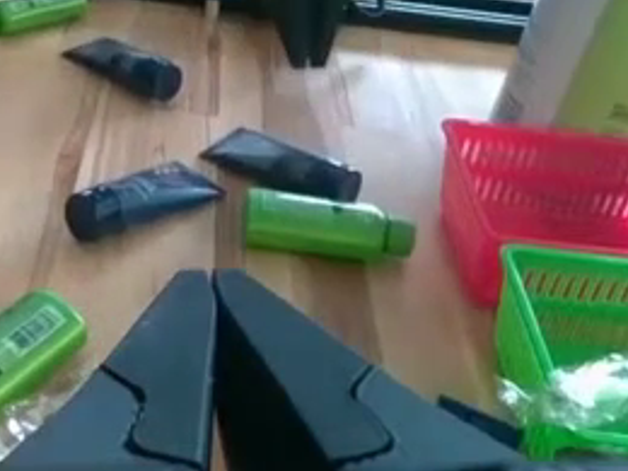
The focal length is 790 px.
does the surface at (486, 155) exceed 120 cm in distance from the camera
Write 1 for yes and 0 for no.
0
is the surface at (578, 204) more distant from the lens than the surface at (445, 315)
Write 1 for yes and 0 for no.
1
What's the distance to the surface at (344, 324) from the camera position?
42.9 cm
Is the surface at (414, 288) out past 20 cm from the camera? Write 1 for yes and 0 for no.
1
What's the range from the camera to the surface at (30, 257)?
41.1 cm
